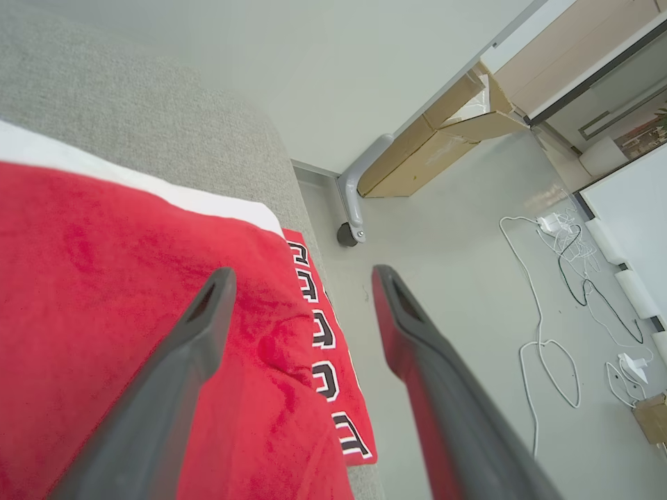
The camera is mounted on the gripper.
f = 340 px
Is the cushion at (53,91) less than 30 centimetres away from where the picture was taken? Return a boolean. True
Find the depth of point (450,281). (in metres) Roughly 1.217 metres
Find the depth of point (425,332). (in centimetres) Roughly 8.5 centimetres
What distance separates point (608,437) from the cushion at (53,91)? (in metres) Roughly 1.871 metres
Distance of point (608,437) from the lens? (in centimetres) Roughly 137.6 centimetres
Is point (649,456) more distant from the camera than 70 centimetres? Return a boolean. True
